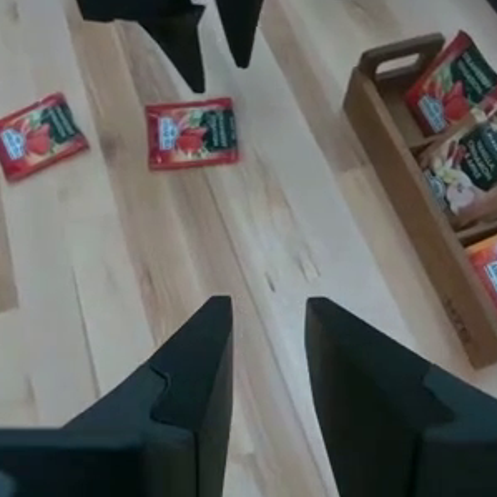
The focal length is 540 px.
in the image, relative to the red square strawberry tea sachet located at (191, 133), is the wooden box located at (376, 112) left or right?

right

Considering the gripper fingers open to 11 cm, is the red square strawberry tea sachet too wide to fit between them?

no

